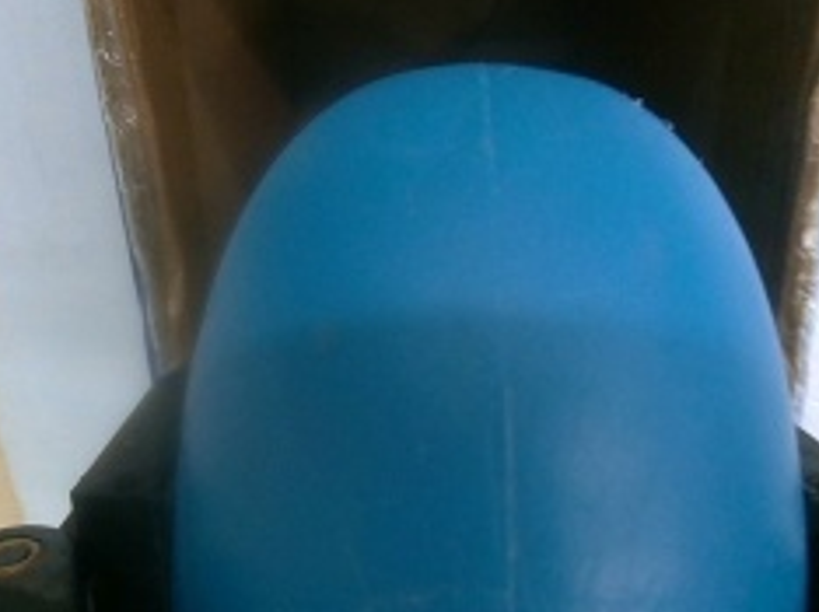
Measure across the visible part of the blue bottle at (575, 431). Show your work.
True size ≈ 5.9 cm
Endpoints: (185, 437), (794, 429)
Apparent size = √((794 - 185)² + (437 - 429)²) = 609 px
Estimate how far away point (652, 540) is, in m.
0.06
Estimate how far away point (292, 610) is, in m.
0.06
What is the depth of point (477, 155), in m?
0.07
